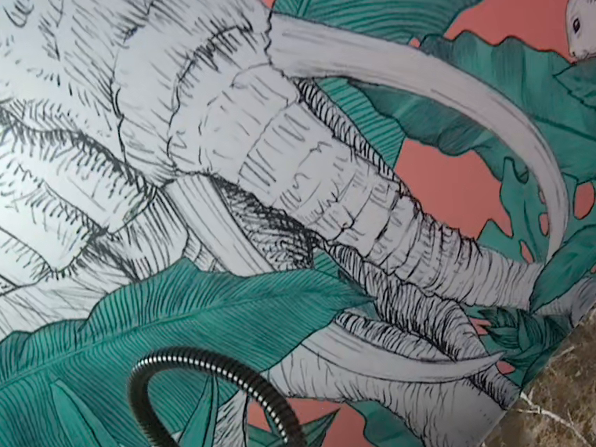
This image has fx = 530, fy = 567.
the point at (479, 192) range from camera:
0.652 m.
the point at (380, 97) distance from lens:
0.640 m.
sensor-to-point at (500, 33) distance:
0.631 m.
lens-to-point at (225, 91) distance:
0.641 m.
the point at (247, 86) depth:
0.640 m.
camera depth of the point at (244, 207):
0.656 m.
